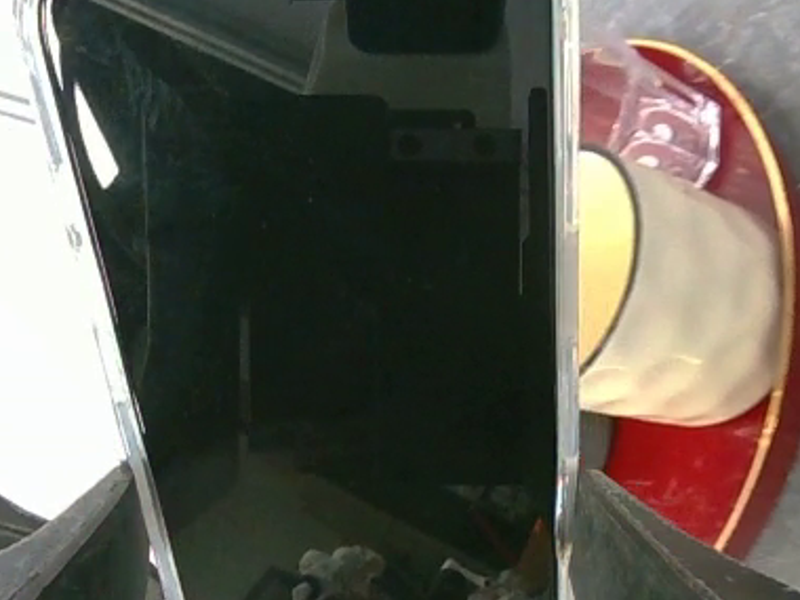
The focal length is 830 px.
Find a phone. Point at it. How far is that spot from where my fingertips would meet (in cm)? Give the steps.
Where the fingertips would meet: pixel (369, 485), depth ≈ 14.9 cm
Phone: pixel (306, 104), depth ≈ 11.4 cm
Ahead = object depth - fingertip depth = 11.4 - 14.9 = -3.5 cm
Right of the fingertips ≈ -0.8 cm
Down from the fingertips ≈ -5.8 cm
Distance = √(ahead² + right² + down²) = √((-3.5)² + (-0.8)² + (-5.8)²) = 6.8 cm
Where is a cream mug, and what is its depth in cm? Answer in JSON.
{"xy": [681, 268], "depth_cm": 25.2}
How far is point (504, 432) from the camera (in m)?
0.135
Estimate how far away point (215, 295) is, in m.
0.127
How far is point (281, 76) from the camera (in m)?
0.113
